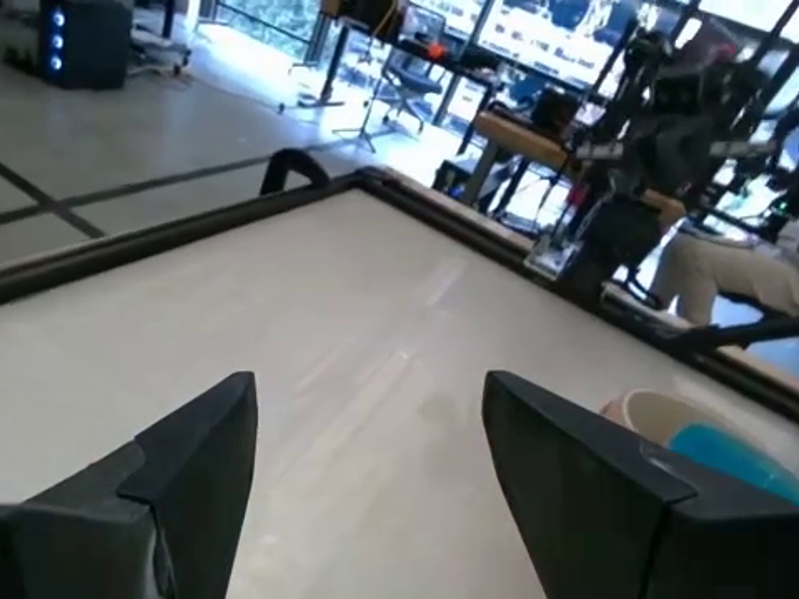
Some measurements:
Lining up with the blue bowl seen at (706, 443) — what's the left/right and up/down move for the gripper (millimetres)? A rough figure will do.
256 mm to the right, 161 mm down

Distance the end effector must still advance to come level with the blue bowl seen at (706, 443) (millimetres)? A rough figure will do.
219 mm

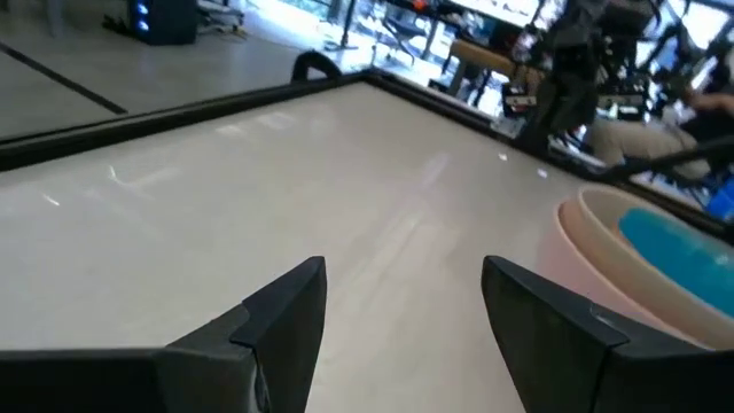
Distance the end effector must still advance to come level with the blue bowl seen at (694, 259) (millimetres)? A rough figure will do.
176 mm

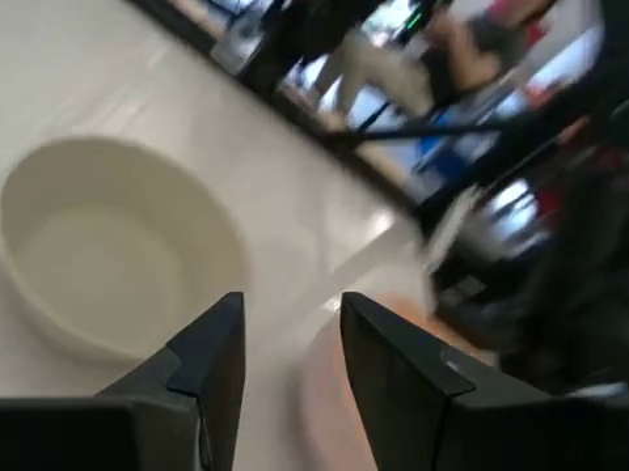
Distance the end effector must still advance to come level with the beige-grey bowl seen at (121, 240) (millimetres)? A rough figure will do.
225 mm

